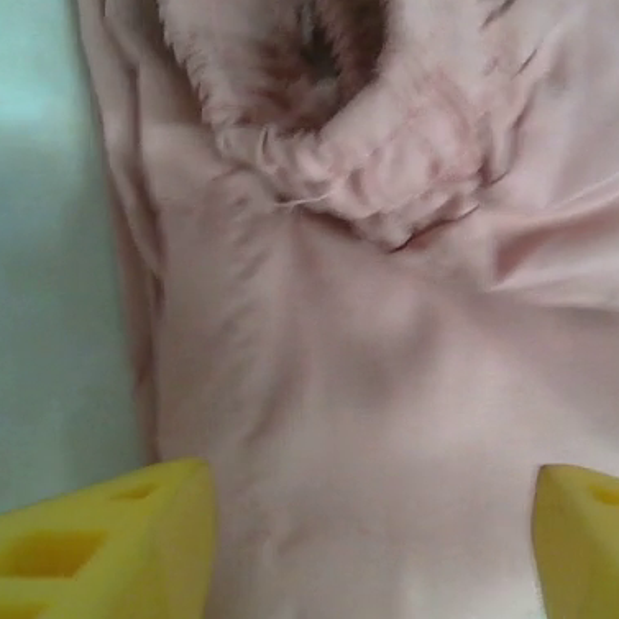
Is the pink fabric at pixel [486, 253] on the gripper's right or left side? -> right
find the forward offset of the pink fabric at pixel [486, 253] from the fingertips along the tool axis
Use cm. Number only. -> 4.7
